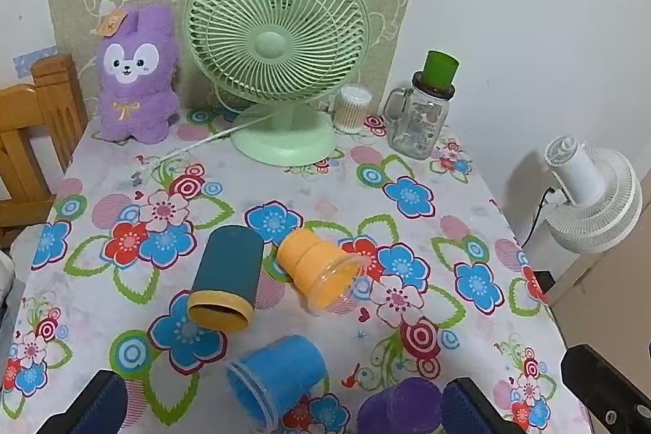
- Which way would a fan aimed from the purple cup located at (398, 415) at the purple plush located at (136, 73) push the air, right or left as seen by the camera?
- Left.
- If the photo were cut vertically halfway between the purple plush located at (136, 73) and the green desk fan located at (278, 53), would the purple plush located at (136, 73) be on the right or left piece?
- Left.
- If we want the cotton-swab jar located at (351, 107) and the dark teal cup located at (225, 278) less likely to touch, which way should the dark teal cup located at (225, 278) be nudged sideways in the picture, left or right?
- Left.
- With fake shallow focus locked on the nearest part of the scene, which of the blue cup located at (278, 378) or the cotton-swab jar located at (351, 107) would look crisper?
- The blue cup.
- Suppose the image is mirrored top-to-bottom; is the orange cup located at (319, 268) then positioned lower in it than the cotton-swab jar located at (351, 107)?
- No.
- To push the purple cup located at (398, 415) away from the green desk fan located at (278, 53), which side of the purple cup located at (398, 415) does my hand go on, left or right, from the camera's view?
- Left.
